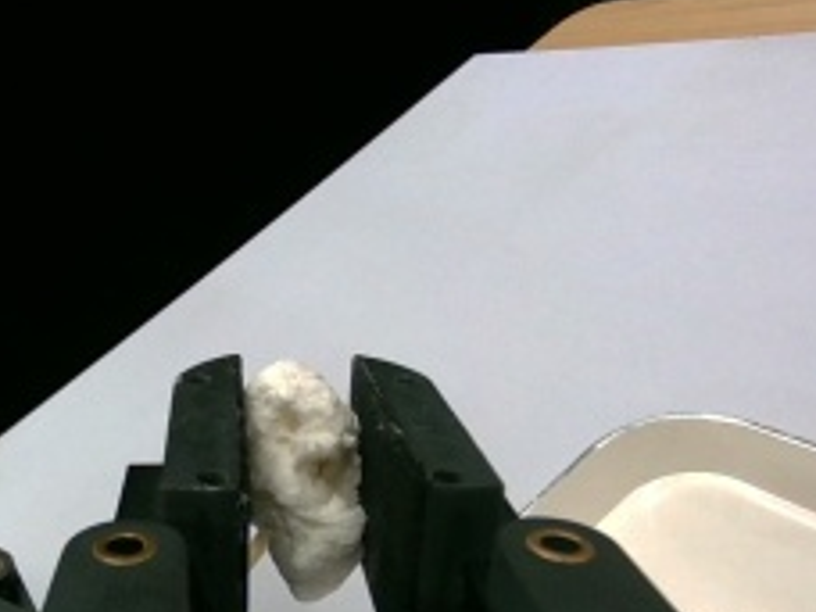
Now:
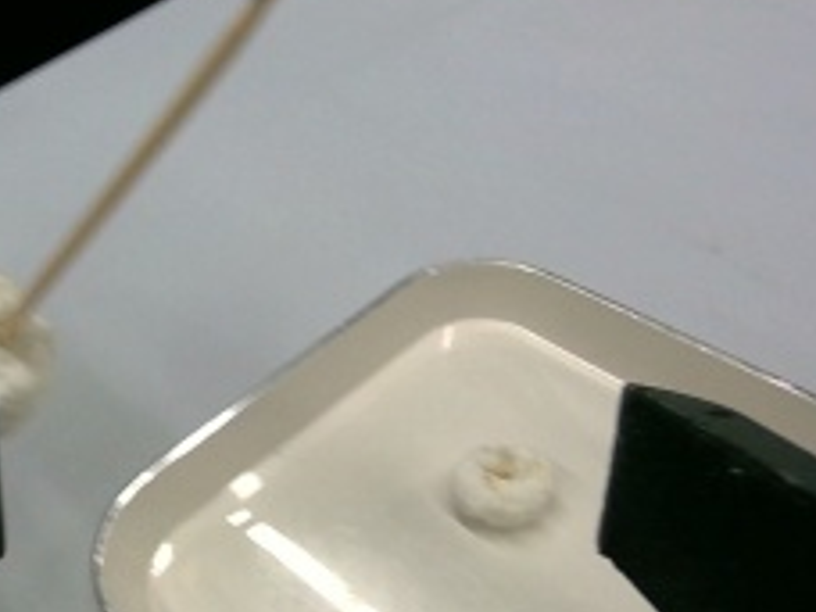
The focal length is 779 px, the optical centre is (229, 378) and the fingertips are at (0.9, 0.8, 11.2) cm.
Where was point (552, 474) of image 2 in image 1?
out of view
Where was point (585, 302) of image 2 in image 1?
[798, 452]
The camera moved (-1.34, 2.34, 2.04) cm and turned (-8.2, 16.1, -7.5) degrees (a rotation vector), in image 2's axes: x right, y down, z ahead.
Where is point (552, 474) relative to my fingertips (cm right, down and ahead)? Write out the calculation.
Match in image 1: out of view, so can't triangulate
Estimated depth: about 18.2 cm
Right of the camera = (x - centre x) * depth / focal length = (552 - 229) * 18.2 / 779 = 7.5 cm
Down from the camera = (y - centre y) * depth / focal length = (474 - 378) * 18.2 / 779 = 2.2 cm
From the fingertips = (right, down, depth) - fingertips = (7.5, 2.2, 18.2) - (0.9, 0.8, 11.2) = (6.6, 1.4, 7.0) cm
Between the fingers? no
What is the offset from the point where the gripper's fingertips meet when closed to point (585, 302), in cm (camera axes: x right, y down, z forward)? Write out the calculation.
Match in image 1: (798, 452)
Lens distortion: small
With the camera's turn undone = (798, 452) rotated by (8.2, -16.1, 7.5) degrees = (505, 387)
Shift in y = 387 - 302 = 85 px
Pixels from centre = 387 - 378 = 9 px
Depth = (focal length * move down - pixels from centre * move ahead) / shift = (779 * 2.34 - 9 * 2.04) / 85 = (1822.86 - 18.36) / 85 = 1804.5 / 85 = 21.2 cm
Right of the camera = (x - centre x) * depth / focal length = (585 - 229) * 21.2 / 779 = 9.7 cm
Down from the camera = (y - centre y) * depth / focal length = (302 - 378) * 21.2 / 779 = -2.1 cm
From the fingertips = (right, down, depth) - fingertips = (9.7, -2.1, 21.2) - (0.9, 0.8, 11.2) = (8.8, -2.9, 10.0) cm
Between the fingers? no
